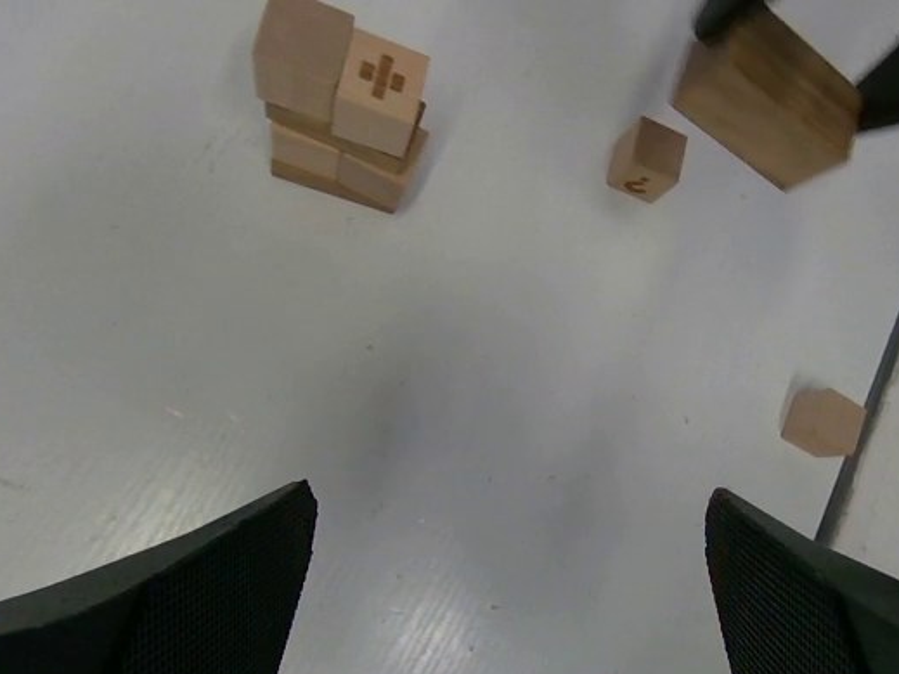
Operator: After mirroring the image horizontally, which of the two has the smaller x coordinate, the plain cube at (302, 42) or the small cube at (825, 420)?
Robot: The small cube.
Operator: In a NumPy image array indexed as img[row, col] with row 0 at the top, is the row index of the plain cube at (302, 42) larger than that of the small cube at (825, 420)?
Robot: No.
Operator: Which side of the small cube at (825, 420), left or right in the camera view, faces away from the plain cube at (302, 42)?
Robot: Right.
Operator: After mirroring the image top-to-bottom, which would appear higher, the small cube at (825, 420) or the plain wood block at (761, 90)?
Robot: The small cube.
